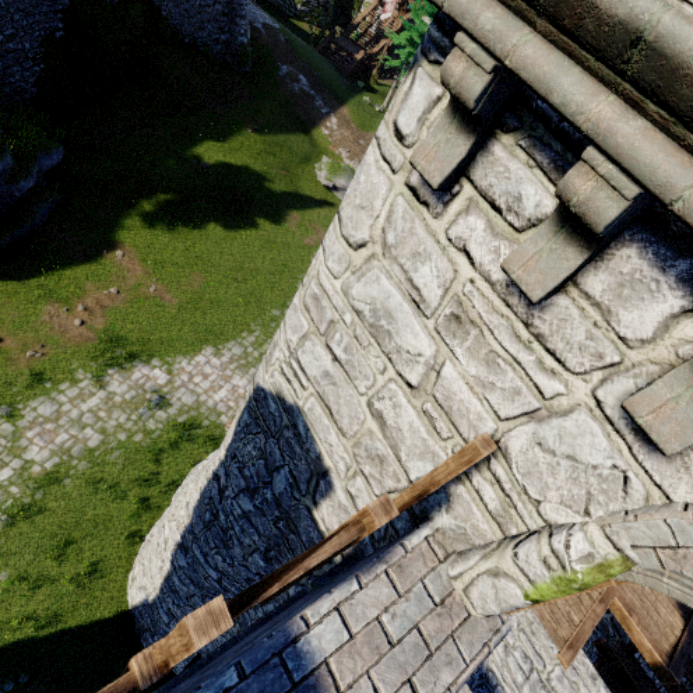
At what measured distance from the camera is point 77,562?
1199 cm

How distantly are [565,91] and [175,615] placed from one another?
11.7 metres

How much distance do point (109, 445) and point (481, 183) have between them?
14.1 m

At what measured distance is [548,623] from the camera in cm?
544

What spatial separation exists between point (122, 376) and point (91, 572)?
18.8 feet

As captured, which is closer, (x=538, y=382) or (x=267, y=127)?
(x=538, y=382)

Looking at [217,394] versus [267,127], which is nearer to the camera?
[217,394]

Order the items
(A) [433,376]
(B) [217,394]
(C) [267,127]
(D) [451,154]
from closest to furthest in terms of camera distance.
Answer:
(D) [451,154]
(A) [433,376]
(B) [217,394]
(C) [267,127]

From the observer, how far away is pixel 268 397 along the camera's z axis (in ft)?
19.3

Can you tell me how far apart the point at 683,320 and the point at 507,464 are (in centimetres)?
151

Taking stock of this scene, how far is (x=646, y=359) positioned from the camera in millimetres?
2318

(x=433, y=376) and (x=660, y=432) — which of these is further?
(x=433, y=376)

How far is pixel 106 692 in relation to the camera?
2545 millimetres

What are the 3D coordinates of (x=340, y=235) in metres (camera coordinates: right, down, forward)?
(-0.05, -1.03, 4.04)

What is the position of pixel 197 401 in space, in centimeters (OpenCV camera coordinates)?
(-504, 181, 1567)

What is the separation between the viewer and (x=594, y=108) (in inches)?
72.7

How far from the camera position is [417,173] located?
3.19m

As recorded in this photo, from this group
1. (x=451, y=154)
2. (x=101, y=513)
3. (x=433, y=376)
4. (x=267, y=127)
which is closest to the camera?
(x=451, y=154)

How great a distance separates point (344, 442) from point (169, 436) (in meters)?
11.5

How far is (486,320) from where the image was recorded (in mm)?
3032

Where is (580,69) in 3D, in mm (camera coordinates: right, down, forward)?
(1069, -1268, 1908)

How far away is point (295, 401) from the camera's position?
5.36 metres

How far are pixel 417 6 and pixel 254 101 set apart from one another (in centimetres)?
1662
